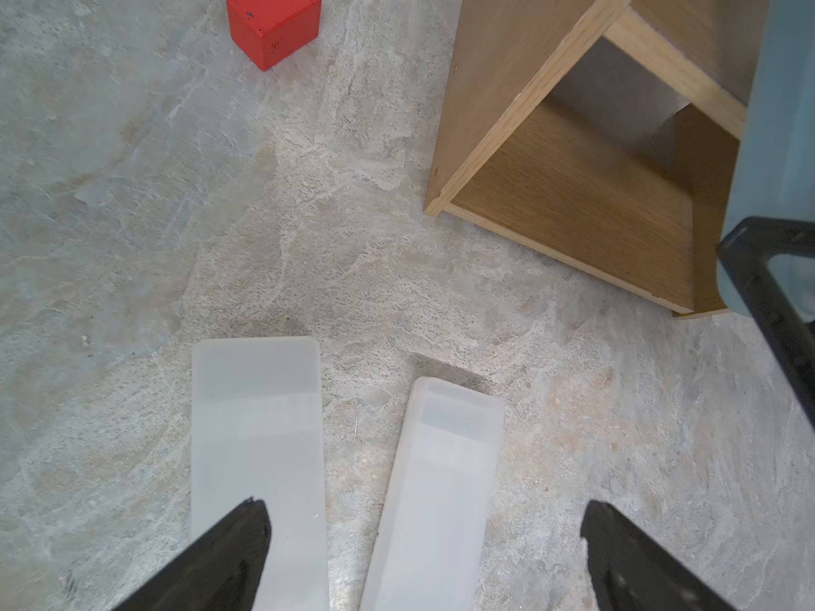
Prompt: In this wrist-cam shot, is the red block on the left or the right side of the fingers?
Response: left

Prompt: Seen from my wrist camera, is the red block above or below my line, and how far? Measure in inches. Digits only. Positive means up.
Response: 5.8

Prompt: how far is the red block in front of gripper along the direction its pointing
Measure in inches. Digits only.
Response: 8.4

